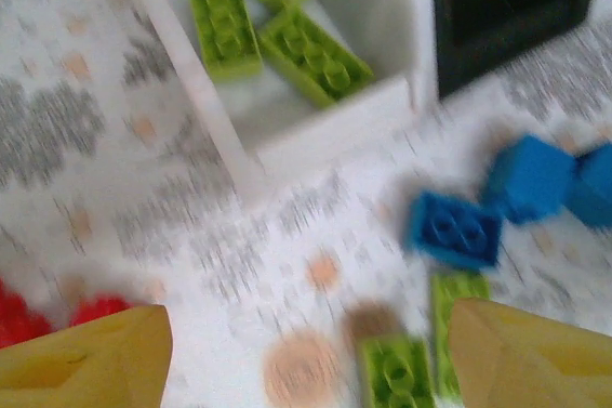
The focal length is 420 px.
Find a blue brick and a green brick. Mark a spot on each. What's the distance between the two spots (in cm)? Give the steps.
Blue brick: pixel (452, 231), depth ≈ 22.7 cm
Green brick: pixel (398, 384), depth ≈ 20.2 cm
Difference across the image ≈ 7.9 cm
Depth difference = 22.7 − 20.2 = 2.5 cm
Distance = √(difference across the image² + depth difference²) = √(7.9² + 2.5²) = 8.3 cm
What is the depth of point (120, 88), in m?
0.25
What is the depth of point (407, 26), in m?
0.21
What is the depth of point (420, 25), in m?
0.20
